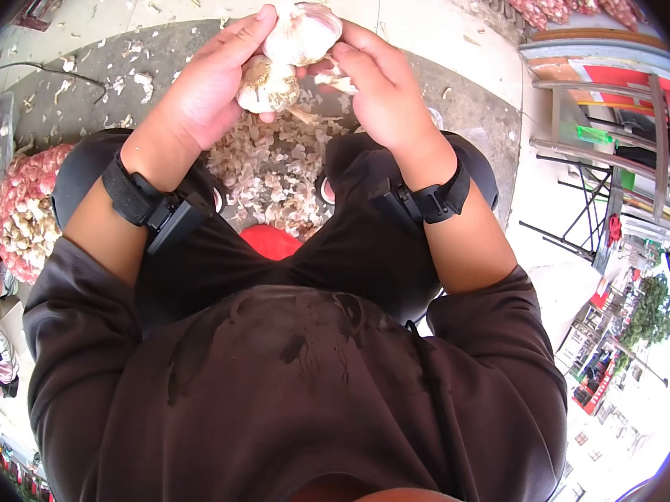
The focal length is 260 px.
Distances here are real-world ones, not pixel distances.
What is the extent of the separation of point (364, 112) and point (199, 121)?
0.124 metres

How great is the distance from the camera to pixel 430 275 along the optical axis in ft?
1.092

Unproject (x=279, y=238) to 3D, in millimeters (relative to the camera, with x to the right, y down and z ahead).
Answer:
(-152, -35, 691)

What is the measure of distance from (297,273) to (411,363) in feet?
0.803

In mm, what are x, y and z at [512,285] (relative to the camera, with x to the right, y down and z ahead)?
(211, 41, 253)

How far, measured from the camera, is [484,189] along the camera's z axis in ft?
0.937

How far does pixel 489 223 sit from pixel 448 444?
0.215 meters

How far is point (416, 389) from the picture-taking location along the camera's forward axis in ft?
0.523

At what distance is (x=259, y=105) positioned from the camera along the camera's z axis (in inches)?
6.81

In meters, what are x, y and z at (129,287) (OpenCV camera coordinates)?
(-0.195, 0.035, 0.186)

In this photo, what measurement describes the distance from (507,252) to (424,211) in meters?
0.127

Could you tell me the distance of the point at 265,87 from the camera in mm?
164

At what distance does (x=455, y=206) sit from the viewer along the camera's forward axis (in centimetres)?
20.5

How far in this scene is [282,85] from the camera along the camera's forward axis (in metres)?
0.166

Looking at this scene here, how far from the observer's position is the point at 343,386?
0.486ft

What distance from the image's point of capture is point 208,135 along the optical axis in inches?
6.87
